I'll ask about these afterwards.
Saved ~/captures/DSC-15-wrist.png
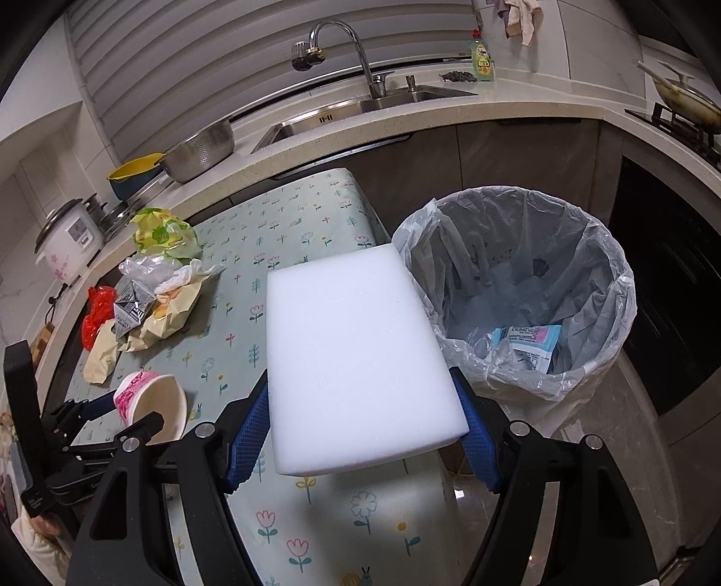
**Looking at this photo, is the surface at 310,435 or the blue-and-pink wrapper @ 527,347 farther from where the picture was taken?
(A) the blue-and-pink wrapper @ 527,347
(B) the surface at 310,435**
(A) the blue-and-pink wrapper @ 527,347

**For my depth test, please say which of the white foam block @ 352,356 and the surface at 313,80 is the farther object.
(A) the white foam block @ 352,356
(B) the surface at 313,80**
(B) the surface at 313,80

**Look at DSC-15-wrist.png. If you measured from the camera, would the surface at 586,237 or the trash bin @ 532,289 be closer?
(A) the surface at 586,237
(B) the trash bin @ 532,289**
(A) the surface at 586,237

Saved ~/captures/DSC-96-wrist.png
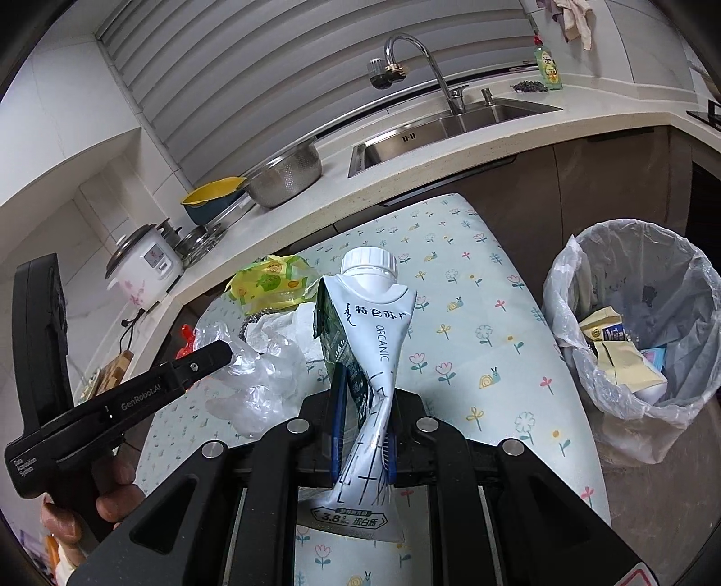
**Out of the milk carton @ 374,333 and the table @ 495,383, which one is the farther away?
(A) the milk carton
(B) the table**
(B) the table

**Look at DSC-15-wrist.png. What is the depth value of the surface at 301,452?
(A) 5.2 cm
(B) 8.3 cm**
(B) 8.3 cm

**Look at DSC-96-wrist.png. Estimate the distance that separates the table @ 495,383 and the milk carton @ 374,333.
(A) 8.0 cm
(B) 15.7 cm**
(B) 15.7 cm

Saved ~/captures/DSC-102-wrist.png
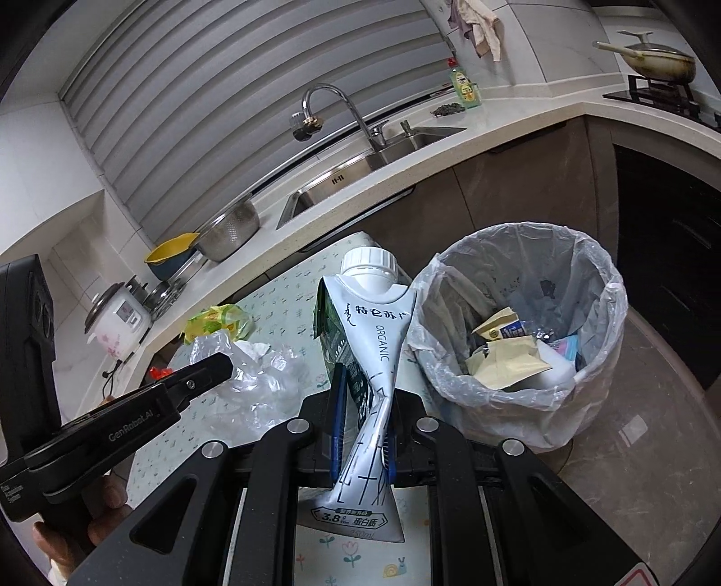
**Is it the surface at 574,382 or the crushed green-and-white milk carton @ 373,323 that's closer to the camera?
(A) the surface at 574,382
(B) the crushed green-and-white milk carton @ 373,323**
(B) the crushed green-and-white milk carton @ 373,323

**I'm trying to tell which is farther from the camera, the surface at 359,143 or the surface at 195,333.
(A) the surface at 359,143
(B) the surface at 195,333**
(A) the surface at 359,143

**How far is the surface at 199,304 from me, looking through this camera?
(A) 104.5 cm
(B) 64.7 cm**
(B) 64.7 cm

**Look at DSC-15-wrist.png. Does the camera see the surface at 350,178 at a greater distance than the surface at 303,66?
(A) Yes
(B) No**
(B) No

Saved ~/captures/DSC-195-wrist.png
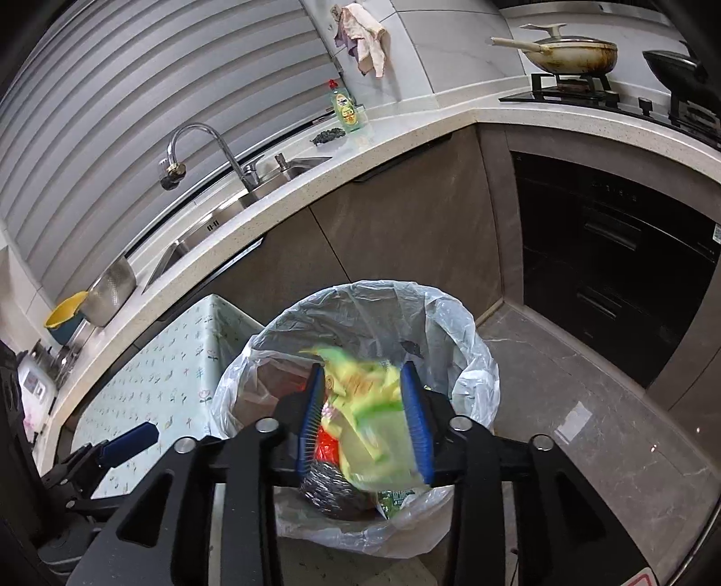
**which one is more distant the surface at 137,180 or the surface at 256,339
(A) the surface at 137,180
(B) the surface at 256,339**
(A) the surface at 137,180

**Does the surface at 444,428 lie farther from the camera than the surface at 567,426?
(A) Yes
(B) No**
(B) No

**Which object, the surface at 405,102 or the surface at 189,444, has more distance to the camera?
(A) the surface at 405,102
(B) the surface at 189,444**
(A) the surface at 405,102

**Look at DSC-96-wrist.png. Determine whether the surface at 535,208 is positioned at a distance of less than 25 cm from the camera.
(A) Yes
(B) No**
(B) No

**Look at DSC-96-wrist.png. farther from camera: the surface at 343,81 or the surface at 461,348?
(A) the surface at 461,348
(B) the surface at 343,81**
(B) the surface at 343,81

